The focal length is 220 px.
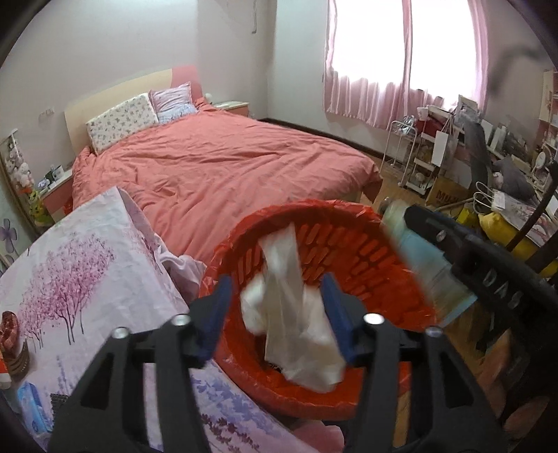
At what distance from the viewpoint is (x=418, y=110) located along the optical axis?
123.8cm

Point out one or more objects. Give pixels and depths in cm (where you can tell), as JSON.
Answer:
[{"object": "coral cover", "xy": [226, 163], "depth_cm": 95.8}, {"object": "red slotted bin", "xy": [366, 265], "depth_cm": 32.9}, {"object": "floral cloth", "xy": [87, 265]}, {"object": "crumpled white plastic bag", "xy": [293, 334]}]

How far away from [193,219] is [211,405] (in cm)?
60.0

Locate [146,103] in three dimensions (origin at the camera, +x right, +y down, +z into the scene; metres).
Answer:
(-1.224, -1.156, 1.470)

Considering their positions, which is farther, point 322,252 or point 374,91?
point 374,91

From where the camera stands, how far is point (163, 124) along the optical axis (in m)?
1.565

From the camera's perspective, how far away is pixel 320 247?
350 millimetres

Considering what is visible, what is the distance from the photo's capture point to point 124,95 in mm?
1327

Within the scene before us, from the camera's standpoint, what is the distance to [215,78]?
2.039 m

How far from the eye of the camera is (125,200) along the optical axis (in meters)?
0.377

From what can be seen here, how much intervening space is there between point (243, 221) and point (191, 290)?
0.286 metres

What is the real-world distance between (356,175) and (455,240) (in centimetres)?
95.2

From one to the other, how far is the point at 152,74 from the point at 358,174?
212.1 centimetres

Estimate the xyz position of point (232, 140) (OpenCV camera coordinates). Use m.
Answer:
(-0.270, -0.513, 1.175)

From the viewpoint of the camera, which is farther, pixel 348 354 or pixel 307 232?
pixel 307 232

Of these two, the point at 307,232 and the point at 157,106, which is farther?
the point at 157,106

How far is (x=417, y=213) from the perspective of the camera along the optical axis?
121mm

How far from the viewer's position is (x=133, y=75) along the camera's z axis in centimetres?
133.0
